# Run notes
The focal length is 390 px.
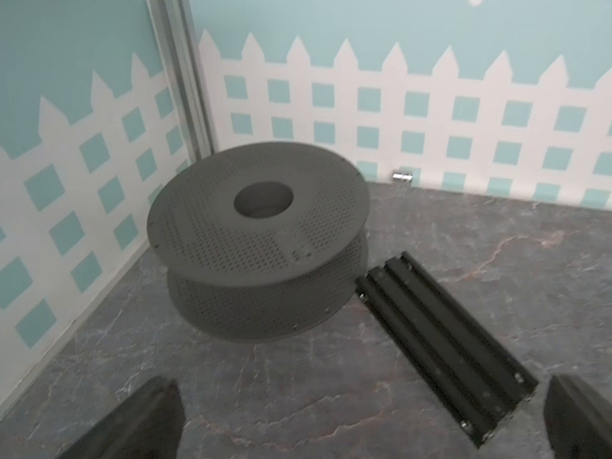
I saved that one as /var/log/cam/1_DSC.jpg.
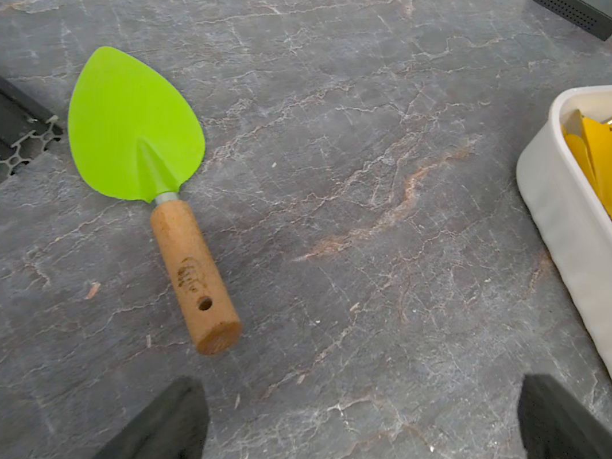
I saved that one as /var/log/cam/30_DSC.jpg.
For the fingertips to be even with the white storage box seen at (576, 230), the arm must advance 157mm.
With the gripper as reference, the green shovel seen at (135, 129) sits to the left.
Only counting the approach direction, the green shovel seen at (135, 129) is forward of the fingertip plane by 172mm.
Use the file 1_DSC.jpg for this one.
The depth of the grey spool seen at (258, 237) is 316mm.
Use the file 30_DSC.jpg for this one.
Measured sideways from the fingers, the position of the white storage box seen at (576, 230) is 148mm to the right.
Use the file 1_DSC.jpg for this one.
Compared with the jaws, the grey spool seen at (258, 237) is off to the left.
